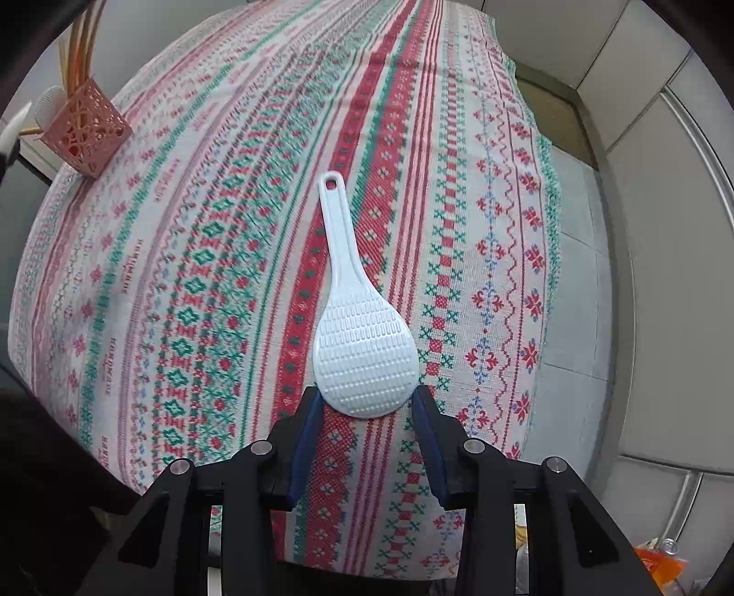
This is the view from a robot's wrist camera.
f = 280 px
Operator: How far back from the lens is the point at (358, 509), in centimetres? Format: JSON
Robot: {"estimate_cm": 12.5}
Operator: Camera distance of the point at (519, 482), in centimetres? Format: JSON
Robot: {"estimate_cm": 6.3}
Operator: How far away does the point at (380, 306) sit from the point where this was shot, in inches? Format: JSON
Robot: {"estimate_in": 5.4}
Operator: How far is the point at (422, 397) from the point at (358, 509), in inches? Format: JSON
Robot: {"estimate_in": 2.9}
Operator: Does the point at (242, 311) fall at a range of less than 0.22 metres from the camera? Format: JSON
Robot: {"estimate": true}
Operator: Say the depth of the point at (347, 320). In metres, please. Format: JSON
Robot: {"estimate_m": 0.133}
